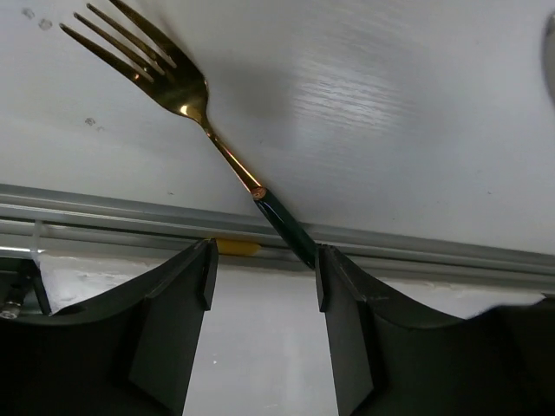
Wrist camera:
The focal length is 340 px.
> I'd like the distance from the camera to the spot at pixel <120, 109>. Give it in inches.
5.6
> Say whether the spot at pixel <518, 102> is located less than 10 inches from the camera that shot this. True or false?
true
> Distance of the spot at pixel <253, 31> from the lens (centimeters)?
12.6
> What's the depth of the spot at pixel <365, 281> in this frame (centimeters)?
9.8
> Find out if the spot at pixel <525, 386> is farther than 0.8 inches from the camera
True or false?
true
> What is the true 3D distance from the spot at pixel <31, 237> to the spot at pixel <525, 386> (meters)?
0.229
